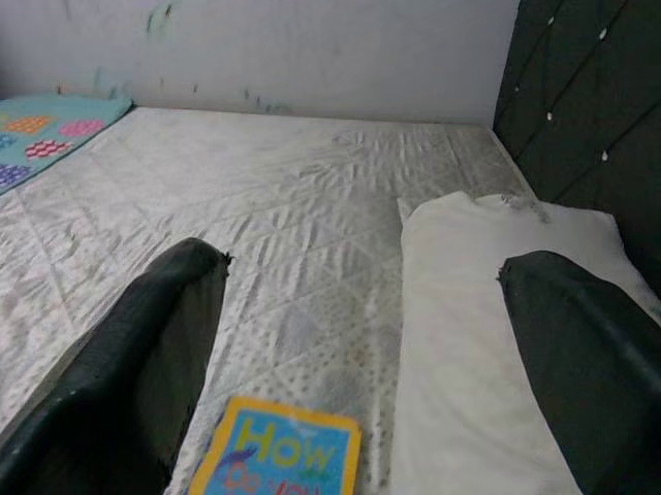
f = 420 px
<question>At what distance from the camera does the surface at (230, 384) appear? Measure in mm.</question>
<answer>533 mm.</answer>
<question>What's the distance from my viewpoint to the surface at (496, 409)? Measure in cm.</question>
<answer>35.5 cm.</answer>
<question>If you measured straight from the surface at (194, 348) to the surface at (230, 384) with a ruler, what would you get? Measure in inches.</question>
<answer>19.3 in.</answer>
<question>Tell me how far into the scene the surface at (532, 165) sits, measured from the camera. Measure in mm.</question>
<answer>992 mm.</answer>
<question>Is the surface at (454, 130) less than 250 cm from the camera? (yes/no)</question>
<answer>Yes.</answer>
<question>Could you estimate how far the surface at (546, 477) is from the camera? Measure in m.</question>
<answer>0.303 m.</answer>
